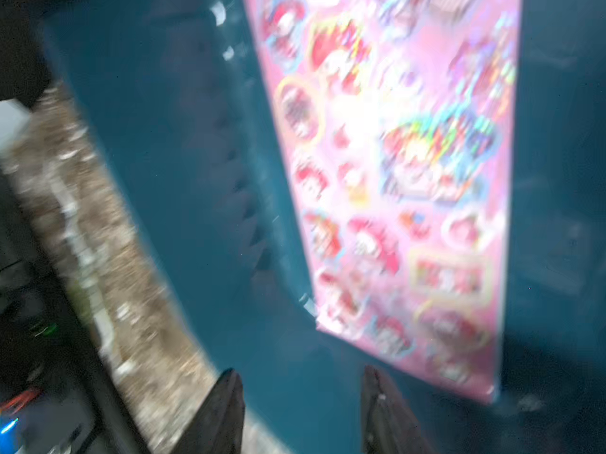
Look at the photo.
Is the pink sheet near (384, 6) further left than the gripper is?
A. Yes B. No
B.

Say the depth of the pink sheet.
A. 103 millimetres B. 51 millimetres
A.

